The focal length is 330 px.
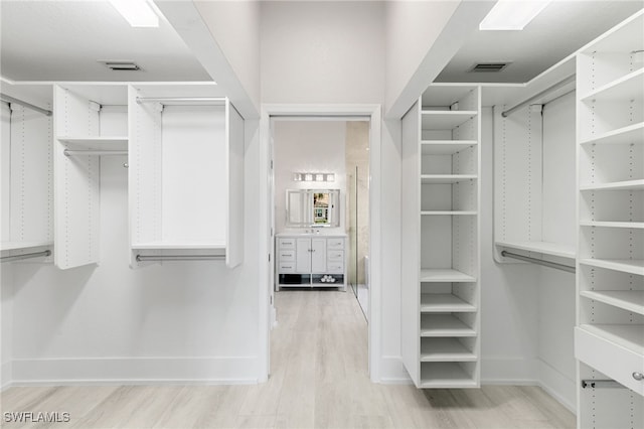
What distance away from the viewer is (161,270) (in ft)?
8.46

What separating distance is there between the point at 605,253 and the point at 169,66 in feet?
9.72

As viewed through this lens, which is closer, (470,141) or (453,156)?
(470,141)

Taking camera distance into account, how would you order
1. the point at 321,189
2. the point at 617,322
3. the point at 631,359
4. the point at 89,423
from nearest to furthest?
the point at 631,359, the point at 617,322, the point at 89,423, the point at 321,189

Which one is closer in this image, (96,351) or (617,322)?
(617,322)

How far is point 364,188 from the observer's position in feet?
19.9

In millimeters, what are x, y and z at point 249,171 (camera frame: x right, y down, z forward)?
(-561, -329, 2537)

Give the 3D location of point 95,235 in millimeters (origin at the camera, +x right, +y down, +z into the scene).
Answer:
(-1735, 158, 2525)

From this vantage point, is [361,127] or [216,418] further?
[361,127]

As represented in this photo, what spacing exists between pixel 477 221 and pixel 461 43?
118 cm

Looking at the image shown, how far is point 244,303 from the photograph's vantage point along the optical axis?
256 cm

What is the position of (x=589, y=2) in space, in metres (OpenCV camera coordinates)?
(1.39, -1.10, 1.71)

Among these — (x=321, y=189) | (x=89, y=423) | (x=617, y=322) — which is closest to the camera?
(x=617, y=322)

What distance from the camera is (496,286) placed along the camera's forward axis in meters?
2.63

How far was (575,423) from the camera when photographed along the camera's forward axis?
207 cm

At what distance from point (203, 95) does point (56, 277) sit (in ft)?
6.01

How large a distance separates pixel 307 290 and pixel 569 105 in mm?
4320

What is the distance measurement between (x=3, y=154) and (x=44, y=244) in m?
0.80

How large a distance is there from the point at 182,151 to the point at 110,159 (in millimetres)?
567

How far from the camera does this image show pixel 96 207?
99.9 inches

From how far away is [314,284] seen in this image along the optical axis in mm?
5512

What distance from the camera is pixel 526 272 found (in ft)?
8.59

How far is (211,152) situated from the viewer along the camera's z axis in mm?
2561
